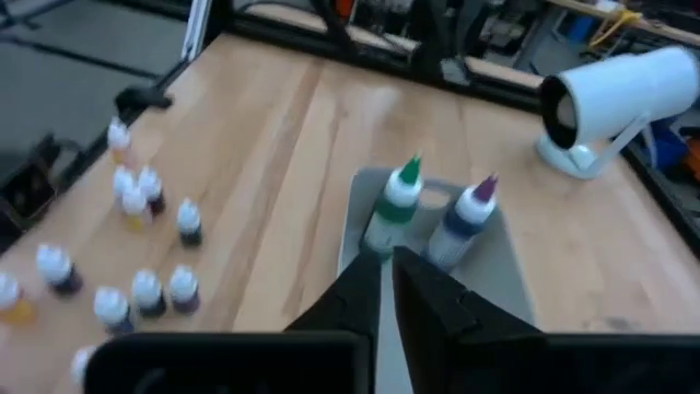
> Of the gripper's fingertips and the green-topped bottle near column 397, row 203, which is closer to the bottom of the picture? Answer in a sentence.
The gripper's fingertips are closer to the bottom edge than the green-topped bottle near column 397, row 203.
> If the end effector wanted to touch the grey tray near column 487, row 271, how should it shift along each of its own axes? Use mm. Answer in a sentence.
You'd move 106 millimeters to the right, 111 millimeters down and 169 millimeters forward.
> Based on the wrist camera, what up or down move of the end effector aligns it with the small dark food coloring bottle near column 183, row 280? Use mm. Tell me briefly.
85 millimeters down.
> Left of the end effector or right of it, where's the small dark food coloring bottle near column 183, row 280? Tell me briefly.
Left.
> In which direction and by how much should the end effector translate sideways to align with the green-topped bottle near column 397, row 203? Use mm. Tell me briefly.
About 25 millimeters to the right.
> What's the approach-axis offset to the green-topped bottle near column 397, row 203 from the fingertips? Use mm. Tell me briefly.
Around 167 millimeters to go.
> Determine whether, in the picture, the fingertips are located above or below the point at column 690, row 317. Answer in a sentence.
In the picture, the fingertips are above the point at column 690, row 317.
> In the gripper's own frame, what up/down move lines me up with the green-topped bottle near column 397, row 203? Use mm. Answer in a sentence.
In the tool frame, the vertical correction needed to align with the green-topped bottle near column 397, row 203 is 46 millimeters down.
